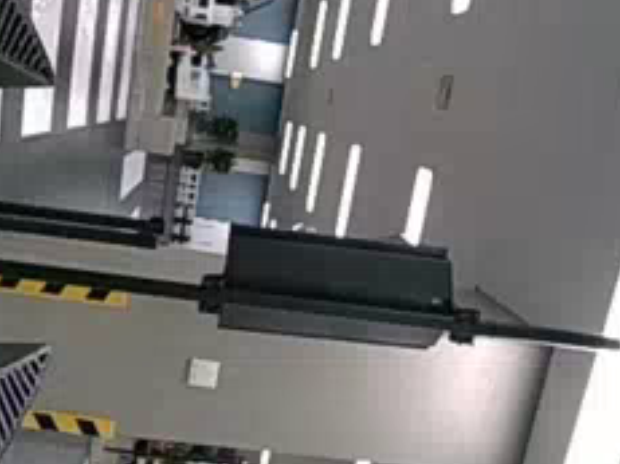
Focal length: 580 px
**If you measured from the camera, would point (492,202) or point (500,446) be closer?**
Point (500,446)

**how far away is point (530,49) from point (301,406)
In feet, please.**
Roughly 7.2 feet

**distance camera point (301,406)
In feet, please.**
Roughly 8.4 feet

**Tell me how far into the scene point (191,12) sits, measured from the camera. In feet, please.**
Roughly 26.6 feet

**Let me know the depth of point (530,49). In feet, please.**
Roughly 10.4 feet

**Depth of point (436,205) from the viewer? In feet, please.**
Roughly 13.6 feet

